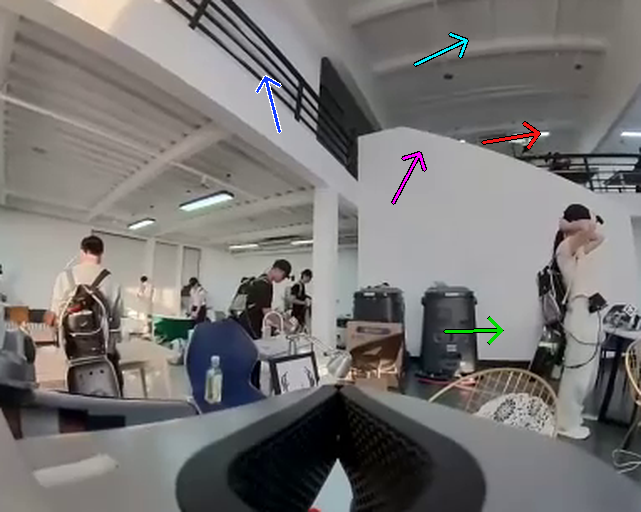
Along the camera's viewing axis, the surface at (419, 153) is 10.9 feet out.
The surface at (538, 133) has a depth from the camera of 13.7 feet.
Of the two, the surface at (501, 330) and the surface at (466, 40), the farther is the surface at (466, 40).
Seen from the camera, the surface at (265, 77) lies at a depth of 7.8 feet.
